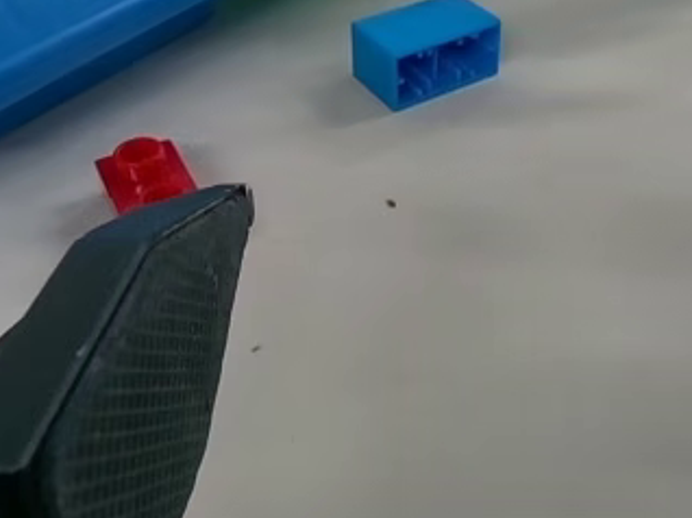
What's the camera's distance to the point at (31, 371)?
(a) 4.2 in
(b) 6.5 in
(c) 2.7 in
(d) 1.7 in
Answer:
(c)
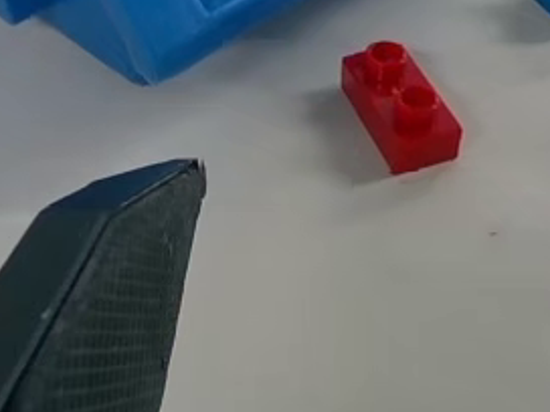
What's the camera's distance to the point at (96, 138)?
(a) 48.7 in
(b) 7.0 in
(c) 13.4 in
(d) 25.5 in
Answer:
(b)
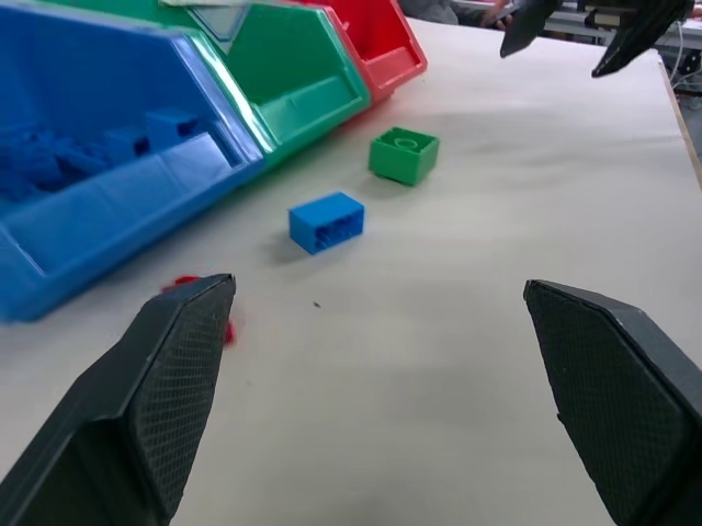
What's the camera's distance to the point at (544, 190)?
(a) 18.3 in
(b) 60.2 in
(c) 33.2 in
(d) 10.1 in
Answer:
(d)
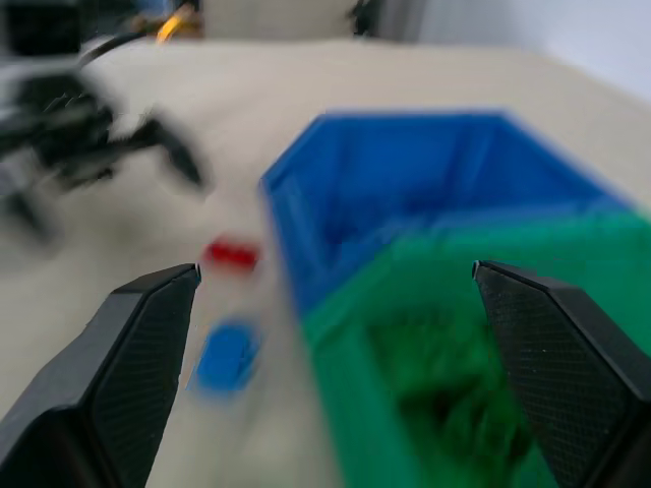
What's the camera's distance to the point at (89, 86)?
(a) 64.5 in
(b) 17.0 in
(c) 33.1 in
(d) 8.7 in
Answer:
(d)
